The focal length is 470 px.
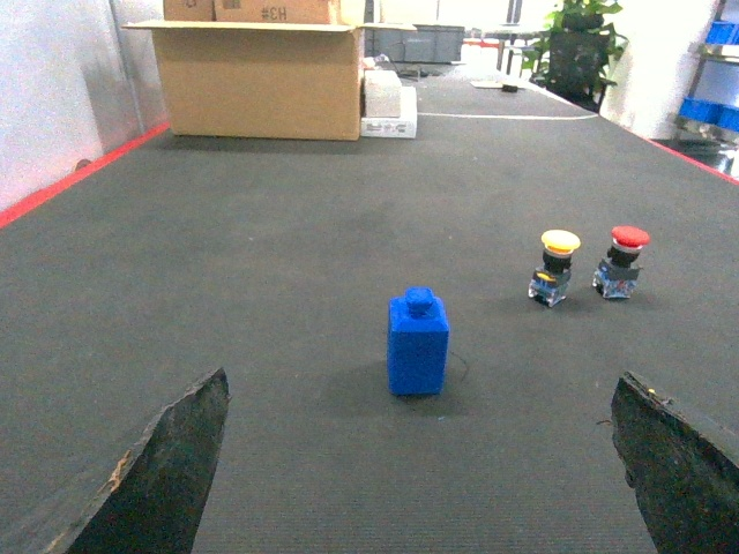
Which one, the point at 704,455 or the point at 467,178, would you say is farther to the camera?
the point at 467,178

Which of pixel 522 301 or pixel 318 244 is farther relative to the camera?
pixel 318 244

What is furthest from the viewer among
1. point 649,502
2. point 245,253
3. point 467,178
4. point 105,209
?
point 467,178

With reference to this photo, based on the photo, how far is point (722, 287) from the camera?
22.31 inches

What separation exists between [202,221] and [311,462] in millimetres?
491

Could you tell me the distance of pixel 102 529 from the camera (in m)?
0.062

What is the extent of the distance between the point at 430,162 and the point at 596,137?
1.740ft

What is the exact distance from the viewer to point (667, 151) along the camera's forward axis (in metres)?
1.127

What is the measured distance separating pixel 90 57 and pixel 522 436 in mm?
1109

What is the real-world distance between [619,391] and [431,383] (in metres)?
0.303

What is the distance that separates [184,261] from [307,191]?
299 millimetres

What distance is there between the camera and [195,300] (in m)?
0.522

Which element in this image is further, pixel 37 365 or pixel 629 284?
pixel 629 284

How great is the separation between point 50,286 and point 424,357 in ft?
1.496

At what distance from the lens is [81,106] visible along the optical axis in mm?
938

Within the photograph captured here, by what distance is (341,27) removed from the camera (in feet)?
3.098

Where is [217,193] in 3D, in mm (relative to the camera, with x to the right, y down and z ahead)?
(-283, -166, 815)

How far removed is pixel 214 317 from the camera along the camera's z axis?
19.42 inches

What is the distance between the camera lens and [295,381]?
0.413 meters

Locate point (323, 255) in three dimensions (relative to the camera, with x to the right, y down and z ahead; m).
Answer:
(-0.074, -0.043, 0.620)

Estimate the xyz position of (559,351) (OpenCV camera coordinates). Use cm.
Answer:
(17.5, 6.2, 45.4)

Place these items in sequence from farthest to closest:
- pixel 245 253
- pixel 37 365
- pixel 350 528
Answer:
pixel 245 253, pixel 37 365, pixel 350 528

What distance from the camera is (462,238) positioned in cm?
67.6
